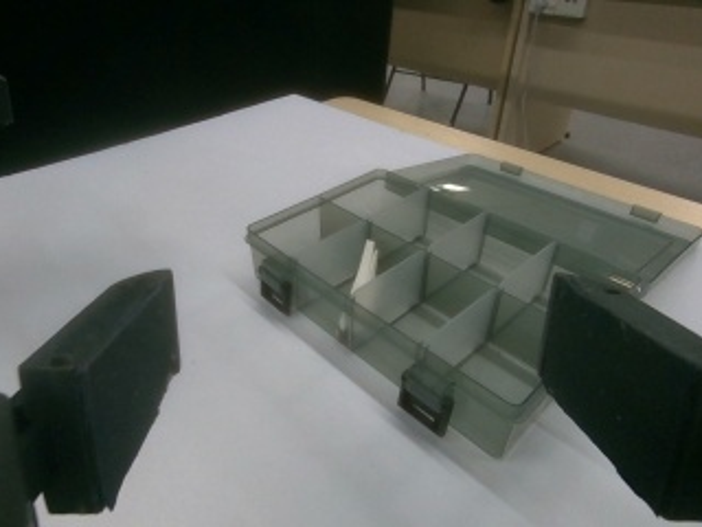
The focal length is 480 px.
Question: does the box at (444, 297) exceed 100 mm in distance from the camera
(1) No
(2) Yes
Answer: 2

Question: Is the spot at (286, 442) nearer the camera than the spot at (104, 258), or is it the reverse?
(1) the spot at (286, 442)
(2) the spot at (104, 258)
Answer: 1

Question: The spot at (141, 293) or the spot at (183, 337): which one is farther away from the camera?
(1) the spot at (183, 337)
(2) the spot at (141, 293)
Answer: 1

Question: What depth would a depth sensor at the camera report for the spot at (284, 227)?
(1) 322 mm
(2) 656 mm
(3) 158 mm
Answer: 1

Question: Need to know if the spot at (637, 150) is further from the camera than the spot at (284, 471).
(1) No
(2) Yes
Answer: 2

Question: Estimate the real-world distance between the spot at (284, 227) and the box at (444, 297).
(1) 535 mm
(2) 115 mm
(3) 248 mm
Answer: 2

